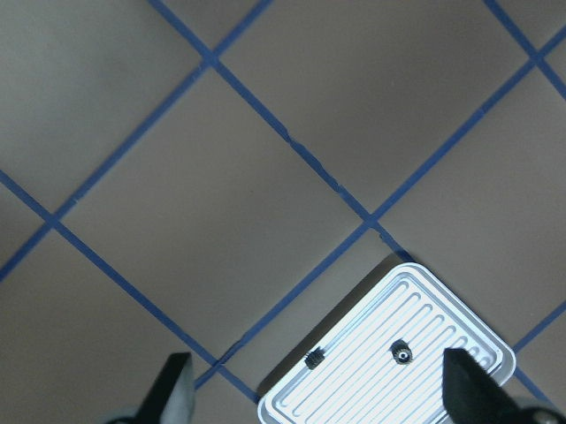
**From this vantage point, how far off is the point at x=151, y=30 in cm?**
roughly 40.7 cm

**Please give distance of the point at x=30, y=275 from the point at x=442, y=64. Give it in cm.**
roughly 49.1 cm

**Estimate how far the point at x=450, y=183 lies from the point at x=28, y=41 in the physical scene. Give it in cm.**
roughly 45.5 cm

**depth of the point at x=30, y=275
Give it in cm.**
roughly 44.6 cm

